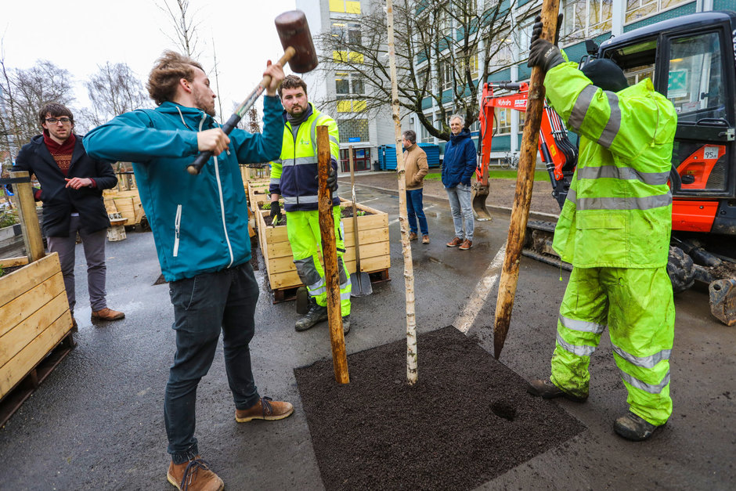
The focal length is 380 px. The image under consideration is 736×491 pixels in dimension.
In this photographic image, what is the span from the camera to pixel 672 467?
6.71 feet

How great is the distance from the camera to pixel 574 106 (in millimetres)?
1974

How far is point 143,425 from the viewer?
262cm

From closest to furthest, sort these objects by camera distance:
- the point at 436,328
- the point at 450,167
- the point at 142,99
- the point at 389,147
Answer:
the point at 436,328, the point at 450,167, the point at 142,99, the point at 389,147

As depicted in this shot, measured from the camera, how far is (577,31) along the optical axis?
16.1 m

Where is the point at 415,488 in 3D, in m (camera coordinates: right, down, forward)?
(0.24, 1.24, 1.93)

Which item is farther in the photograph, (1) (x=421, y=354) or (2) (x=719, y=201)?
(2) (x=719, y=201)

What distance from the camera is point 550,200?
33.8 feet

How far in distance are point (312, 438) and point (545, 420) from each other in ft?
4.81

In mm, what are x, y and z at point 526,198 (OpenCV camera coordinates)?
(1007, -298, 2396)

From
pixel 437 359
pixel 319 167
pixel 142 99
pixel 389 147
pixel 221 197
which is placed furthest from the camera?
pixel 389 147

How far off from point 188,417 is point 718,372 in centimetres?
374

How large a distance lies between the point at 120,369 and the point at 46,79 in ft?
82.0

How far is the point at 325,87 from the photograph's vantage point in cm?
3516

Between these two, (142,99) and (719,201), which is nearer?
(719,201)

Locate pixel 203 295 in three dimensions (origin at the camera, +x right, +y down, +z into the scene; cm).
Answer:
(-86, 26, 196)

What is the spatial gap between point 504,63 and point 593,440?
77.6ft

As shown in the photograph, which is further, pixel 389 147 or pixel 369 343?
pixel 389 147

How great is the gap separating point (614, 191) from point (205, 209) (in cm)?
228

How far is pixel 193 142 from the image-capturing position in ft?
5.59

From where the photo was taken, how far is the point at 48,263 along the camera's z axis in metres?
3.53

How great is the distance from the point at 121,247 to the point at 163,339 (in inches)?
237

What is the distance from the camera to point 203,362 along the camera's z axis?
6.74ft
